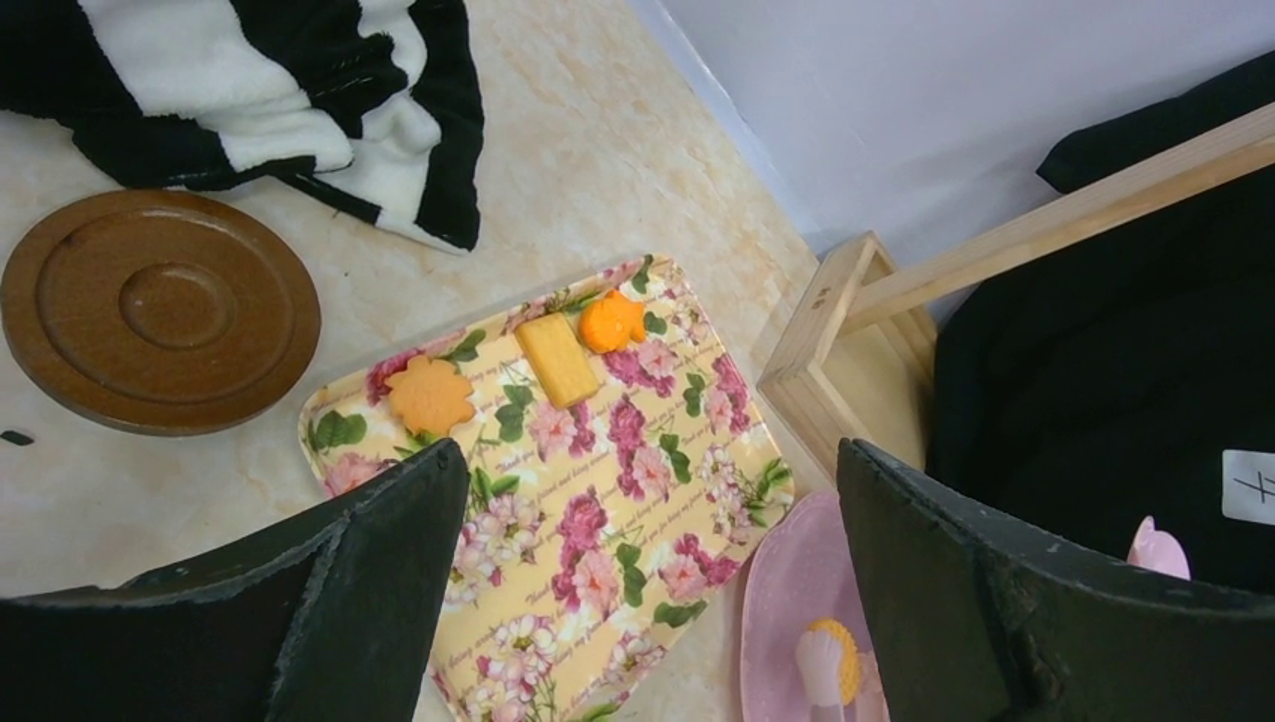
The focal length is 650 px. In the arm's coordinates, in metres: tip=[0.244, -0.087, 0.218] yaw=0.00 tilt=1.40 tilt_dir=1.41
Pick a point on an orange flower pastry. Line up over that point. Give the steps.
Orange flower pastry: pixel (432, 390)
Spot straight below the gripper: (340, 562)
Offset right in the picture: about 0.024 m
Offset up in the picture: about 0.086 m
Picture right, in the arm's axes = (cos(yaw), sin(yaw)) = (cos(0.00), sin(0.00)) = (1.000, 0.000)
Picture up, in the arm's axes = (-sin(yaw), cos(yaw)) = (0.000, 1.000)
Move = offset right * picture right + offset up * picture up = 0.024 * (1.000, 0.000) + 0.086 * (0.000, 1.000) = (0.024, 0.086) m
Goal = tip + move = (0.244, -0.087) + (0.024, 0.086) = (0.268, -0.001) m
Distance to move = sqrt(0.024^2 + 0.086^2) = 0.089 m
Lined up already (within 0.02 m)? 0.089 >= 0.02, so no
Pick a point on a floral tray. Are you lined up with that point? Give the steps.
Floral tray: pixel (630, 488)
Spot straight below the gripper: (340, 562)
Offset right in the picture: about 0.162 m
Offset up in the picture: about 0.063 m
Picture right, in the arm's axes = (cos(yaw), sin(yaw)) = (cos(0.00), sin(0.00)) = (1.000, 0.000)
Picture up, in the arm's axes = (-sin(yaw), cos(yaw)) = (0.000, 1.000)
Move = offset right * picture right + offset up * picture up = 0.162 * (1.000, 0.000) + 0.063 * (0.000, 1.000) = (0.162, 0.063) m
Goal = tip + move = (0.244, -0.087) + (0.162, 0.063) = (0.406, -0.024) m
Distance to move = sqrt(0.162^2 + 0.063^2) = 0.174 m
Lined up (within 0.02 m)? 0.174 >= 0.02, so no
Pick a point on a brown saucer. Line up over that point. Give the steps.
Brown saucer: pixel (161, 301)
Spot straight below the gripper: (340, 562)
Offset right in the picture: about -0.095 m
Offset up in the picture: about 0.095 m
Picture right, in the arm's axes = (cos(yaw), sin(yaw)) = (cos(0.00), sin(0.00)) = (1.000, 0.000)
Picture up, in the arm's axes = (-sin(yaw), cos(yaw)) = (0.000, 1.000)
Move = offset right * picture right + offset up * picture up = -0.095 * (1.000, 0.000) + 0.095 * (0.000, 1.000) = (-0.095, 0.095) m
Goal = tip + move = (0.244, -0.087) + (-0.095, 0.095) = (0.149, 0.008) m
Distance to move = sqrt((-0.095)^2 + 0.095^2) = 0.134 m
Lined up already (within 0.02 m)? 0.134 >= 0.02, so no
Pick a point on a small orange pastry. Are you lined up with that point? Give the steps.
Small orange pastry: pixel (612, 327)
Spot straight below the gripper: (340, 562)
Offset right in the picture: about 0.130 m
Offset up in the picture: about 0.158 m
Picture right, in the arm's axes = (cos(yaw), sin(yaw)) = (cos(0.00), sin(0.00)) = (1.000, 0.000)
Picture up, in the arm's axes = (-sin(yaw), cos(yaw)) = (0.000, 1.000)
Move = offset right * picture right + offset up * picture up = 0.130 * (1.000, 0.000) + 0.158 * (0.000, 1.000) = (0.130, 0.158) m
Goal = tip + move = (0.244, -0.087) + (0.130, 0.158) = (0.374, 0.071) m
Distance to move = sqrt(0.130^2 + 0.158^2) = 0.205 m
Lined up (within 0.02 m)? 0.205 >= 0.02, so no
